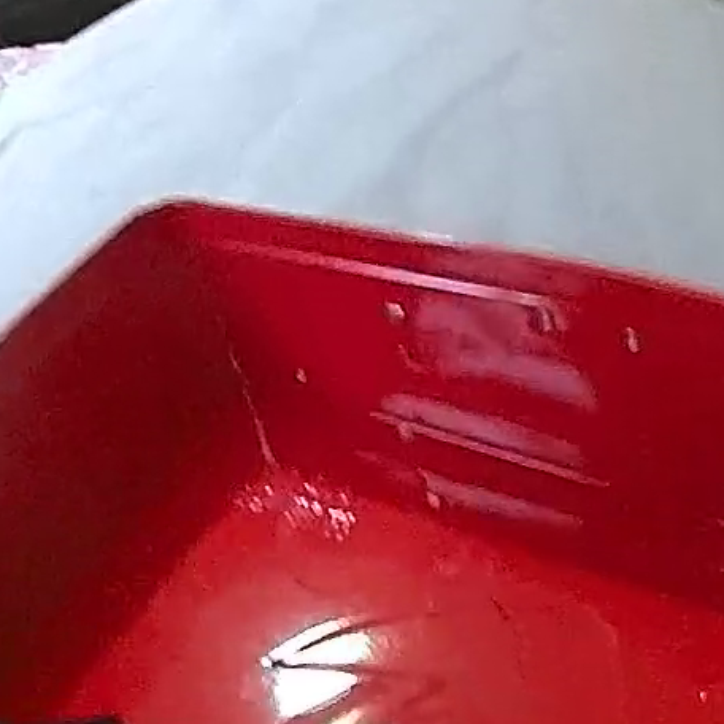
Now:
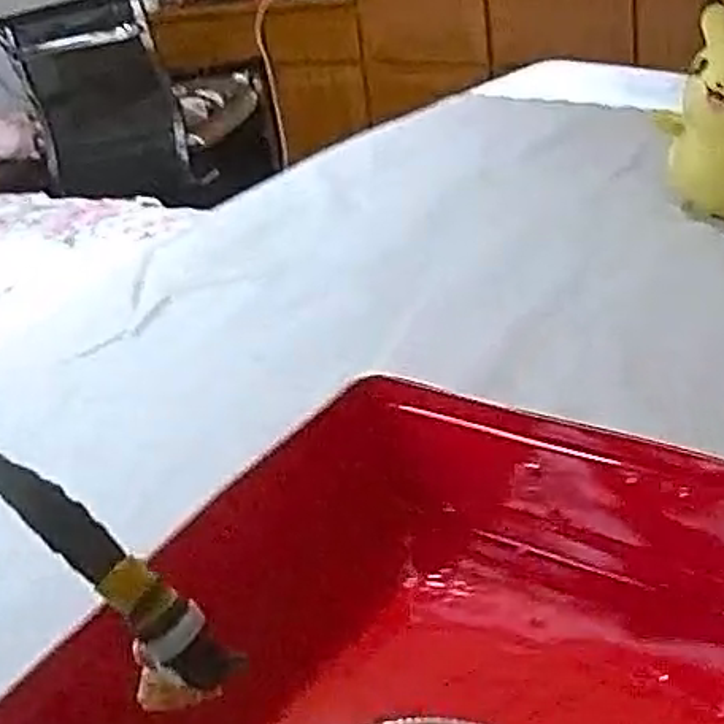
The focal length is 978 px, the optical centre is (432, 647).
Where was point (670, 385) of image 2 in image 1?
[633, 180]
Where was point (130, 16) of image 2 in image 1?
out of view
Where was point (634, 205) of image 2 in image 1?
out of view
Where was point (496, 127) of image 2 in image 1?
out of view
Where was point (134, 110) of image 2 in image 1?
out of view
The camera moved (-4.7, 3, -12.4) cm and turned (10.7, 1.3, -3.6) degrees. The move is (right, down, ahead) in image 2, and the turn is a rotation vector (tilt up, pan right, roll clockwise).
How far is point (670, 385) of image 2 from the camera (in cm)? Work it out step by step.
Same point in image 1: (633, 180)
Lens distortion: too large to triangulate
Depth by eye ≈ 48.2 cm
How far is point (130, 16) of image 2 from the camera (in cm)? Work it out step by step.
Same point in image 1: out of view, so can't triangulate
Depth by eye ≈ 185.2 cm
